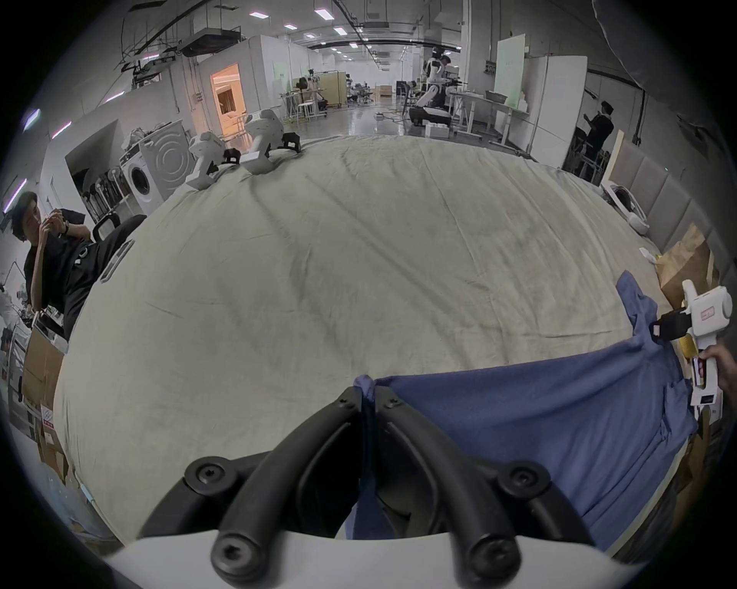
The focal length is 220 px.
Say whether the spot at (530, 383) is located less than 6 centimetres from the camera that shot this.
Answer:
no
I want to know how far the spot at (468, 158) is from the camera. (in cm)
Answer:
The depth is 51 centimetres.
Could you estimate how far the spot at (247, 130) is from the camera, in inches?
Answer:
That's 17 inches.
